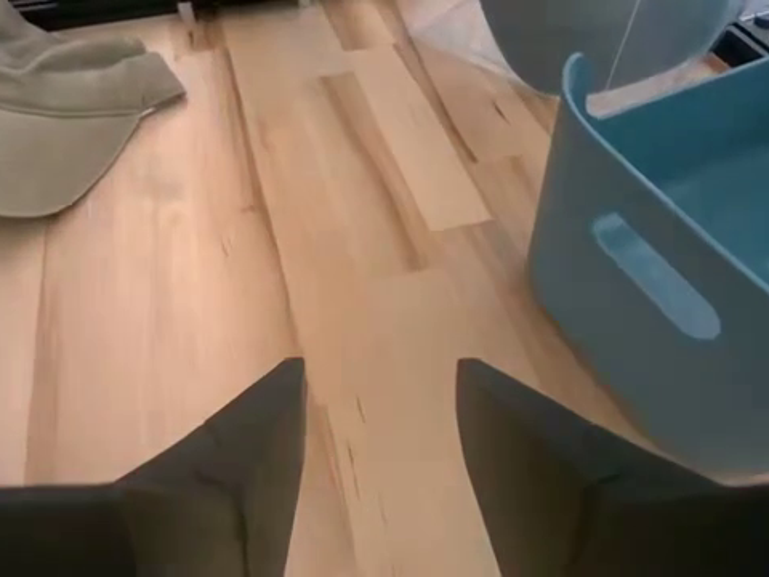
Should the gripper translate right or left in the image frame to increase separation from the blue bin at (x=702, y=258)? Answer: Left.
To increase the distance from the tan hat at (x=23, y=103), which vertical direction in the image should the gripper take? Answer: Down.
To line up with the tan hat at (x=23, y=103), should the gripper slide right or left? Answer: Left.
with the tan hat at (x=23, y=103) as reference, is the blue bin at (x=702, y=258) up or down in the image Answer: Down.
compared to the tan hat at (x=23, y=103), is the blue bin at (x=702, y=258) farther from or closer to the camera? Answer: Closer.
